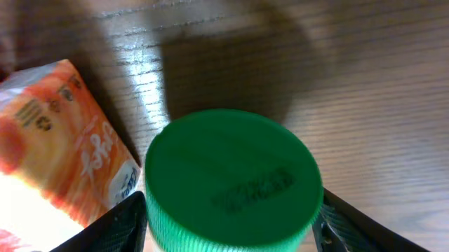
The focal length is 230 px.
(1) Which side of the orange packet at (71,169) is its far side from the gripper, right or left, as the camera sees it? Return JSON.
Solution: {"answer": "left"}
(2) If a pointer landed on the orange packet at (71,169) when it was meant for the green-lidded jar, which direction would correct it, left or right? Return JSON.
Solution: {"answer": "right"}
